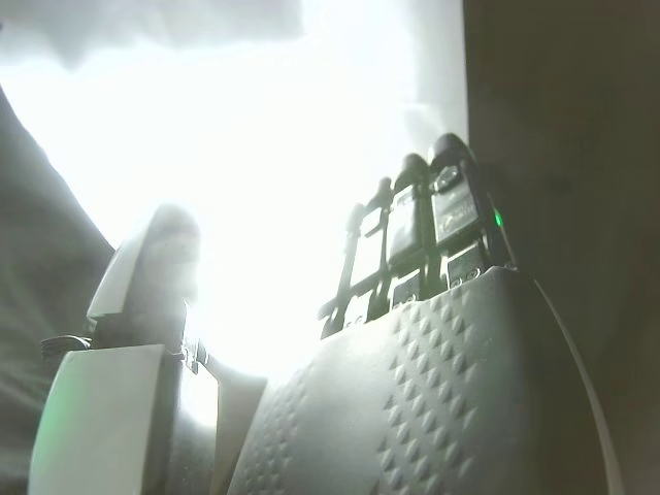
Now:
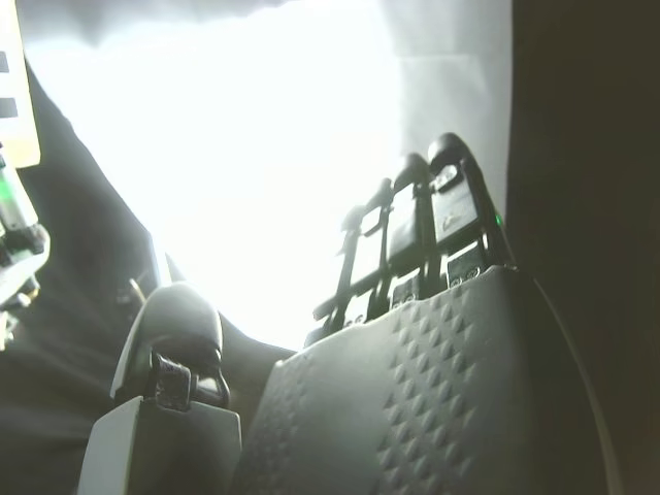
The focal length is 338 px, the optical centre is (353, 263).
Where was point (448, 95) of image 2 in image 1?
[412, 136]
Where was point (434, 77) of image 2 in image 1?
[400, 120]
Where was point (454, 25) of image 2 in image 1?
[416, 77]
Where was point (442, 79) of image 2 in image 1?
[407, 123]
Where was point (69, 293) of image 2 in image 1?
[27, 316]
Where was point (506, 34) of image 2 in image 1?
[461, 87]
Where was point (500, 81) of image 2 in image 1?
[457, 127]
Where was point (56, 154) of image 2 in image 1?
[20, 172]
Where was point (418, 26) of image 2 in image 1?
[385, 76]
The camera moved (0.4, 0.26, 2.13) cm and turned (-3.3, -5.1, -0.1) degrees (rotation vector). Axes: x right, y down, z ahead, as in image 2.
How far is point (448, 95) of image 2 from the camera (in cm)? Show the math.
Same point in image 1: (412, 136)
Lens distortion: small
Corrected for the turn = (412, 136) rotated by (3.3, 5.1, 0.1) degrees = (446, 111)
Parallax in y = 111 - 95 = 16 px
Pixels from centre = 111 - 263 = -152 px
Depth = (focal length * move down - pixels from centre * move ahead) / parallax = (338 * 0.26 - (-152) * 2.13) / 16 = (87.88 - (-323.76)) / 16 = 411.64 / 16 = 25.7 cm
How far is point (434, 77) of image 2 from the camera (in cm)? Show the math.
Same point in image 1: (400, 120)
Lens distortion: small
Corrected for the turn = (400, 120) rotated by (3.3, 5.1, 0.1) degrees = (433, 94)
Parallax in y = 94 - 77 = 17 px
Pixels from centre = 94 - 263 = -169 px
Depth = (focal length * move down - pixels from centre * move ahead) / parallax = (338 * 0.26 - (-169) * 2.13) / 17 = (87.88 - (-359.97)) / 17 = 447.85 / 17 = 26.3 cm
